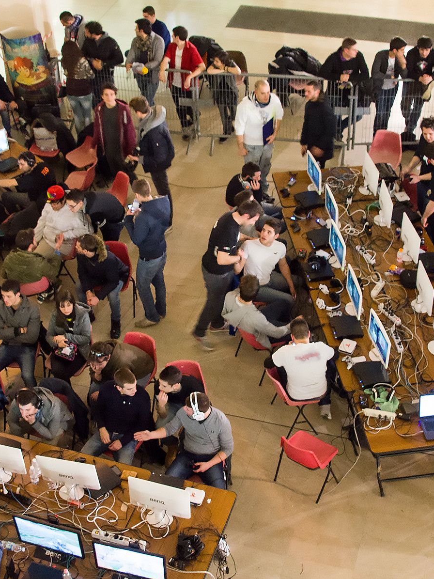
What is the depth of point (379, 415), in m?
6.473
